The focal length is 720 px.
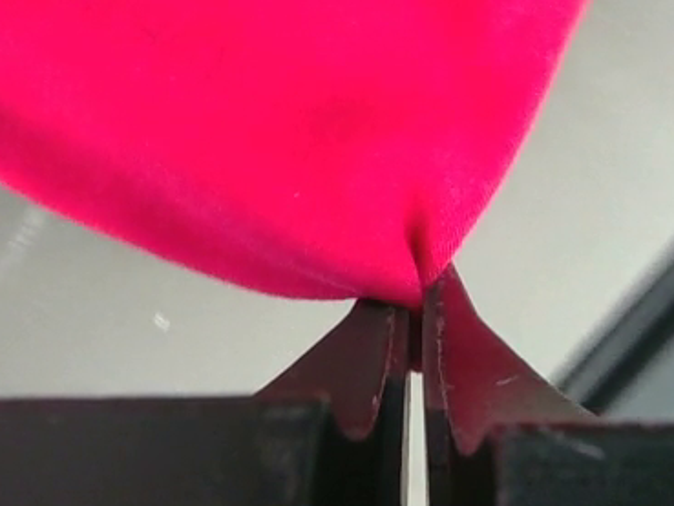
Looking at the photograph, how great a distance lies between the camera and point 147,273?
0.190m

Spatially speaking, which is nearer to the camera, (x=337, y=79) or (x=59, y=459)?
(x=59, y=459)

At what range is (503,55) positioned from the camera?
0.148 metres

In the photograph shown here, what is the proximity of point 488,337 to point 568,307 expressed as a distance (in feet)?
0.524

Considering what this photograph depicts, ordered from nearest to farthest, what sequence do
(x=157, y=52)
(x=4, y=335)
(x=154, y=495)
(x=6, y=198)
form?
(x=154, y=495), (x=157, y=52), (x=6, y=198), (x=4, y=335)

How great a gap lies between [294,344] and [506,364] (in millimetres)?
134

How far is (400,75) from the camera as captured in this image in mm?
144

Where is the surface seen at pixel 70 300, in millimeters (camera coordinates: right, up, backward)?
(-66, -11, -188)

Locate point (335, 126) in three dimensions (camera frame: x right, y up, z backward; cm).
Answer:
(0.0, 2.6, -14.5)

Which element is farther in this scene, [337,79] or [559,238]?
[559,238]

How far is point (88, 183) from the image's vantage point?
152mm

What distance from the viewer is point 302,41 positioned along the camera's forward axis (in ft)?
0.475

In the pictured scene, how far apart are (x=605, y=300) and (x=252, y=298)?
0.422 ft

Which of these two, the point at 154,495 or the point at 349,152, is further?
the point at 349,152

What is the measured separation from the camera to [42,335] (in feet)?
0.629

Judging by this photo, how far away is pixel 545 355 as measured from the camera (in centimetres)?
25.8

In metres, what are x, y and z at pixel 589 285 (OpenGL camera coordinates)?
(0.088, -0.012, -0.244)

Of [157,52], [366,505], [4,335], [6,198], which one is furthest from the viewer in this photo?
[4,335]

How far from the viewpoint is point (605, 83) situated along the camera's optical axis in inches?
7.71

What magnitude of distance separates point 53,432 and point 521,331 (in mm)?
225

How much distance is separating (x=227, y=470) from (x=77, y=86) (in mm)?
122

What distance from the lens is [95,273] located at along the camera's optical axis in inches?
7.31
